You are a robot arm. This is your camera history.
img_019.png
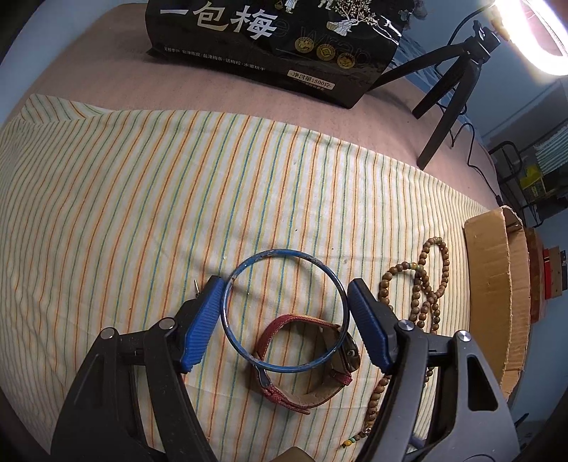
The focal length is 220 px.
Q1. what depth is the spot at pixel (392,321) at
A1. 0.073 m

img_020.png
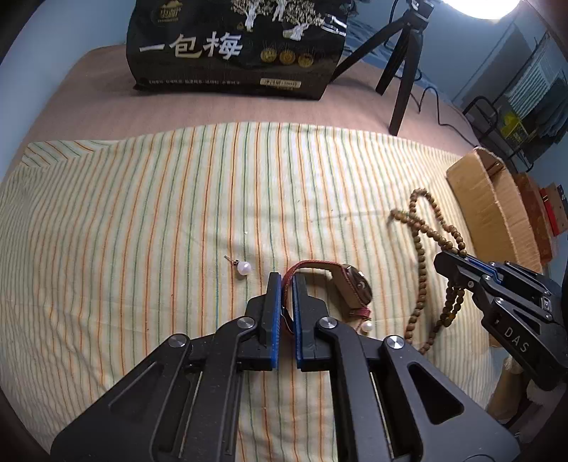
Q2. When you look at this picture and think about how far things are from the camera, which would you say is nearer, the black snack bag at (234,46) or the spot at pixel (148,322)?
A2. the spot at pixel (148,322)

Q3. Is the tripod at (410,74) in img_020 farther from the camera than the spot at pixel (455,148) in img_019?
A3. nope

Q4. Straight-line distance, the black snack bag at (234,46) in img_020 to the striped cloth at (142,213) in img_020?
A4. 0.179 m

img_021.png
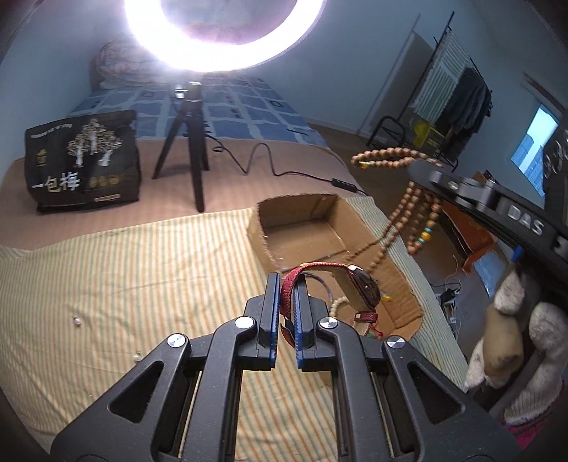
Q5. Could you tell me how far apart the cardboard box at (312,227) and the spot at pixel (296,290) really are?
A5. 0.278 m

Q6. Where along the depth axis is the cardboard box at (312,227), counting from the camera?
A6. 0.377 m

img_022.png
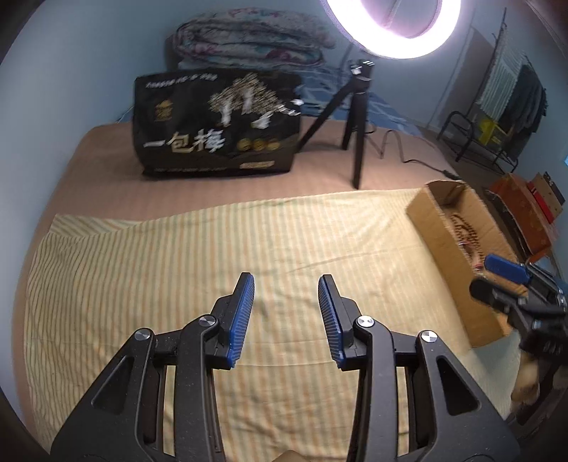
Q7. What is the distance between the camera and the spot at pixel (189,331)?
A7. 0.069 m

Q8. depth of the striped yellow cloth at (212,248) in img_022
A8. 0.227 m

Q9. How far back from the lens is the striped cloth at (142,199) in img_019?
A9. 0.111 m

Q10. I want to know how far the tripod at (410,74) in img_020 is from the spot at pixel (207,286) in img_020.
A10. 0.310 m

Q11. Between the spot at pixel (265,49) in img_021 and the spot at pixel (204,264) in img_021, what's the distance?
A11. 0.308 m

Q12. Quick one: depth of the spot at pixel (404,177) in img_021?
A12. 1.682 m

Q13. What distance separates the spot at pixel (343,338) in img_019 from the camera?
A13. 0.102 m

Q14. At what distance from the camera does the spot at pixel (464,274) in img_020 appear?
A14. 0.113 m

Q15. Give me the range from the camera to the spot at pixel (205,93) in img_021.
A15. 0.764 m

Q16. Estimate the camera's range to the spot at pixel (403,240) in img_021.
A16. 1.071 m

